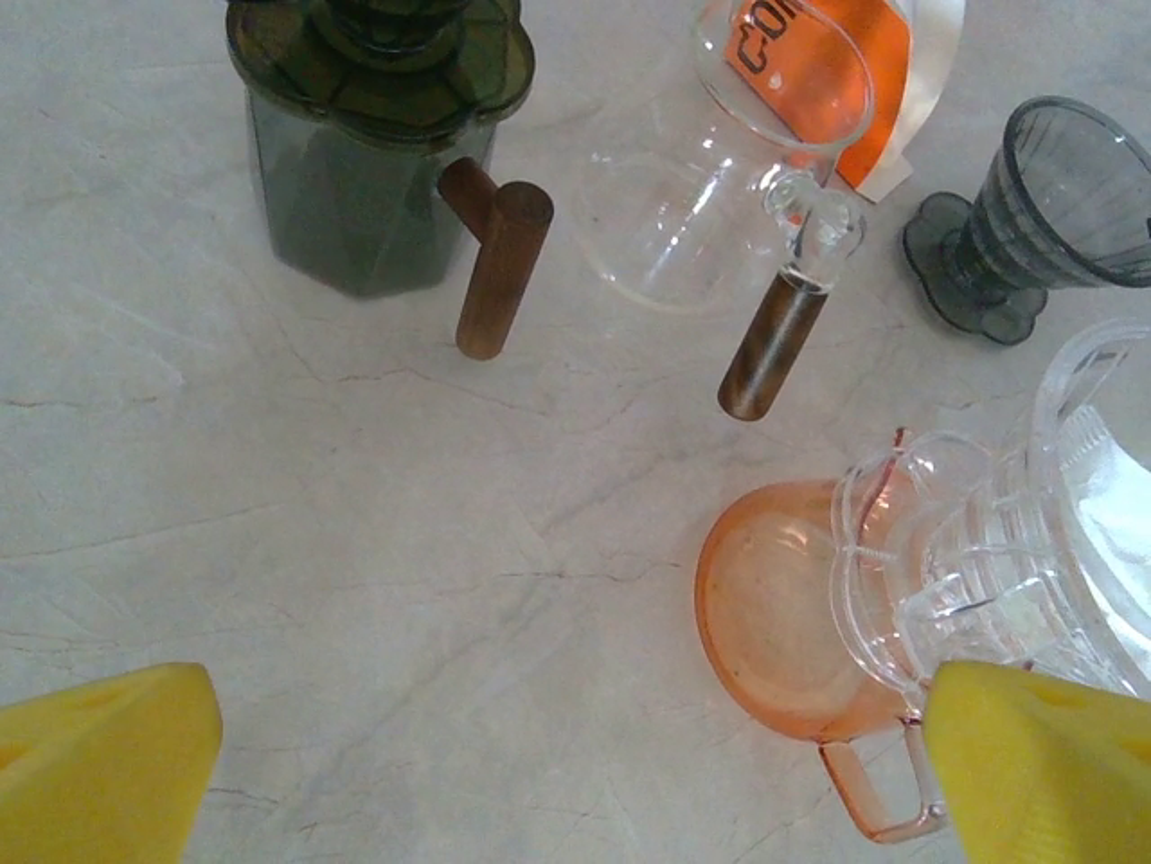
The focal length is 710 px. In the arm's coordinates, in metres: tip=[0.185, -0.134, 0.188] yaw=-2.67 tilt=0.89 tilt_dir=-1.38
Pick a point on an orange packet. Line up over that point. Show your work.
Orange packet: at (820, 63)
Spot straight below the gripper: (407, 716)
Gap right in the image: about 0.184 m
Gap up in the image: about 0.316 m
Image right, in the arm's axes = (cos(yaw), sin(yaw)) = (cos(-2.67), sin(-2.67)) = (-0.891, -0.454)
Image up, in the arm's axes = (-sin(yaw), cos(yaw)) = (0.454, -0.891)
Move = gap right * image right + gap up * image up = 0.184 * (-0.891, -0.454) + 0.316 * (0.454, -0.891) = (-0.020, -0.365) m
New position = tip + move = (0.185, -0.134) + (-0.020, -0.365) = (0.165, -0.499) m
Distance to move = sqrt((-0.020)^2 + (-0.365)^2) = 0.366 m
Lined up already (within 0.02 m)? 0.366 >= 0.02, so no
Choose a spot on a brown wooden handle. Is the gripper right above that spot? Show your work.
Brown wooden handle: at (774, 348)
Spot straight below the gripper: (407, 716)
Gap right in the image: about 0.117 m
Gap up in the image: about 0.127 m
Image right, in the arm's axes = (cos(yaw), sin(yaw)) = (cos(-2.67), sin(-2.67)) = (-0.891, -0.454)
Image up, in the arm's axes = (-sin(yaw), cos(yaw)) = (0.454, -0.891)
Move = gap right * image right + gap up * image up = 0.117 * (-0.891, -0.454) + 0.127 * (0.454, -0.891) = (-0.047, -0.166) m
New position = tip + move = (0.185, -0.134) + (-0.047, -0.166) = (0.138, -0.300) m
Distance to move = sqrt((-0.047)^2 + (-0.166)^2) = 0.173 m
Lined up (within 0.02 m)? 0.173 >= 0.02, so no
